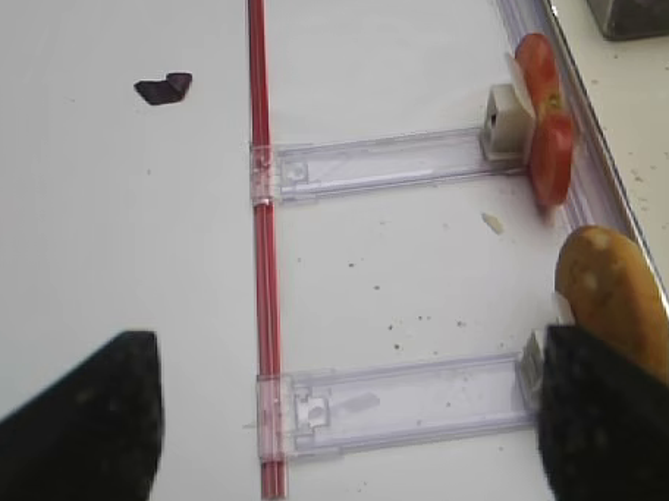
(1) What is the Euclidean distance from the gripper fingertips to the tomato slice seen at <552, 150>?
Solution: 0.25 m.
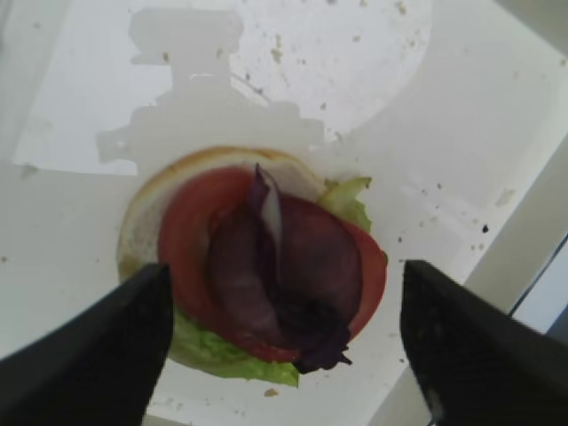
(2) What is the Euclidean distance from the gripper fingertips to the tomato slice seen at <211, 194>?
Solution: 0.05 m.
